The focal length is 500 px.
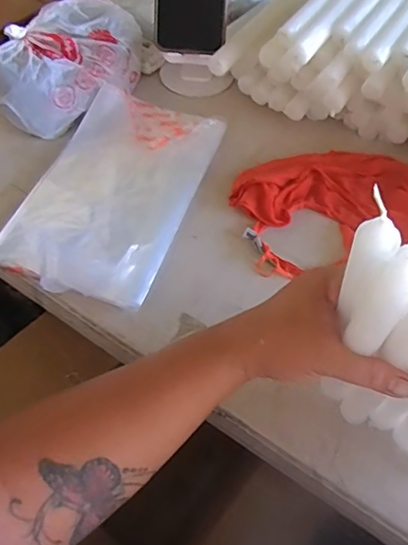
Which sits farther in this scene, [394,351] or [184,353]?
[184,353]

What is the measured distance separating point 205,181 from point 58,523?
0.349 meters

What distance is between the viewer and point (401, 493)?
0.361 metres

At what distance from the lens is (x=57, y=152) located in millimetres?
573

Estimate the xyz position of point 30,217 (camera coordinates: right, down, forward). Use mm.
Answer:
(-169, -54, 494)

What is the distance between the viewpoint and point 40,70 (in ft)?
1.799

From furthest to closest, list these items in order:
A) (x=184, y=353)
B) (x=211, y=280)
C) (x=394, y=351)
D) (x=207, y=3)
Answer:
(x=207, y=3) > (x=211, y=280) > (x=184, y=353) > (x=394, y=351)

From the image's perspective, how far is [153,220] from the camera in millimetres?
501

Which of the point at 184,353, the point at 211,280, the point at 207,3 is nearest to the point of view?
the point at 184,353

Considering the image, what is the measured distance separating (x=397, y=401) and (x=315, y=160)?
11.11 inches

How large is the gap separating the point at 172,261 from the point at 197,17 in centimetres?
29.8

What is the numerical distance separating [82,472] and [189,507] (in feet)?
2.111

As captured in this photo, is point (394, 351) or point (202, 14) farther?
point (202, 14)

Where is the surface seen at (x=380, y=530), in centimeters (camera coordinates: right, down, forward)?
(13.1, 19.0, 36.7)

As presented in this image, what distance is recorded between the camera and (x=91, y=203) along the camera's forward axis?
510 millimetres

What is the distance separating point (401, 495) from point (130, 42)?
0.547 metres

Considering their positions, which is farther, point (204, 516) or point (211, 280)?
point (204, 516)

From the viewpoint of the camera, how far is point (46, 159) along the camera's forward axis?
567 millimetres

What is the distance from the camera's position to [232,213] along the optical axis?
50.9cm

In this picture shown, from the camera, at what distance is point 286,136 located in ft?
1.943

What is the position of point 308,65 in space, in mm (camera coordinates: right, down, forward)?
(114, -225, 523)

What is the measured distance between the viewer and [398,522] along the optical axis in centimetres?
35.6

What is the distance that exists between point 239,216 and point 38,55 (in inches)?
11.75
